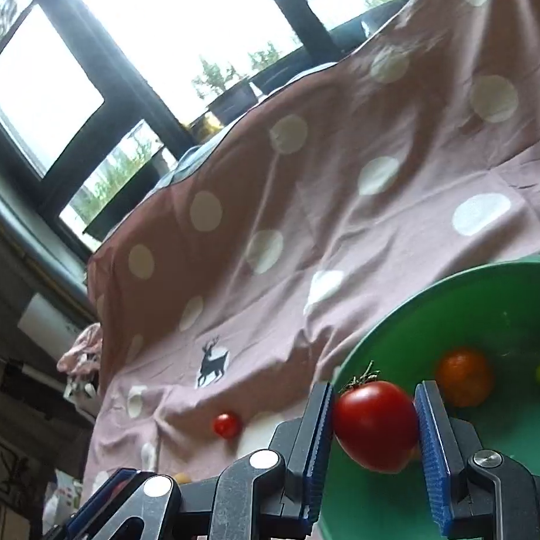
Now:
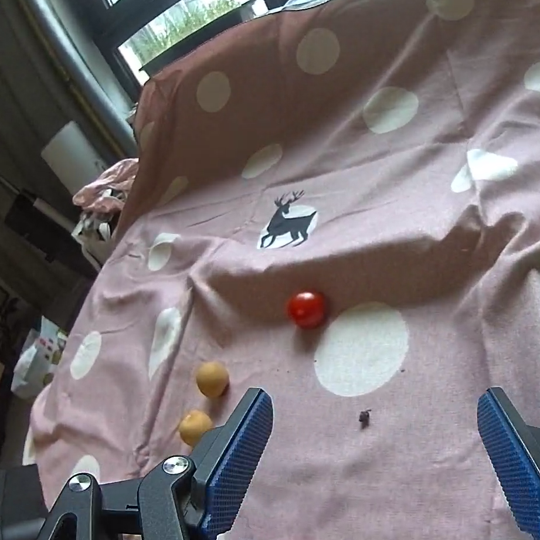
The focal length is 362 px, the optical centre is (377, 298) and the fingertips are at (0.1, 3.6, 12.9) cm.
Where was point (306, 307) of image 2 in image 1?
[224, 424]
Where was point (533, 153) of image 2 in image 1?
[359, 259]
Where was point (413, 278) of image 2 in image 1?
[281, 389]
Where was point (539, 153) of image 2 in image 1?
[364, 257]
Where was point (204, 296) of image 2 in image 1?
[166, 431]
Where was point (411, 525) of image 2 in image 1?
out of view
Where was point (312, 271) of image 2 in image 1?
[223, 399]
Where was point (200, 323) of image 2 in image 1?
[168, 449]
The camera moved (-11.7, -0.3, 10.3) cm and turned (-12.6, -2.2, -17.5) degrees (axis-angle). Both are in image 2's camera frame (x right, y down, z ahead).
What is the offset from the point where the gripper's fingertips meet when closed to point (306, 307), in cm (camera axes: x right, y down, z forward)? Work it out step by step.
In image 1: (224, 424)
Lens distortion: too large to triangulate
Depth ≈ 25.3 cm
Right of the camera = (x - centre x) · depth / focal length = (306 - 377) · 25.3 / 362 = -5.0 cm
Down from the camera = (y - centre y) · depth / focal length = (307 - 298) · 25.3 / 362 = 0.6 cm
From the fingertips = (right, down, depth) - fingertips = (-5.0, 0.6, 25.3) - (0.1, 3.6, 12.9) = (-5.1, -3.0, 12.4) cm
Between the fingers? no
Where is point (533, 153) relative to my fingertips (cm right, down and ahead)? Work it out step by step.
In image 1: (359, 259)
Lens distortion: too large to triangulate
Depth ≈ 28.5 cm
Right of the camera ≈ 14.0 cm
Down from the camera ≈ -13.0 cm
From the fingertips = (right, down, depth) - fingertips = (14.0, -13.0, 28.5) - (0.1, 3.6, 12.9) = (13.9, -16.6, 15.6) cm
Between the fingers? no
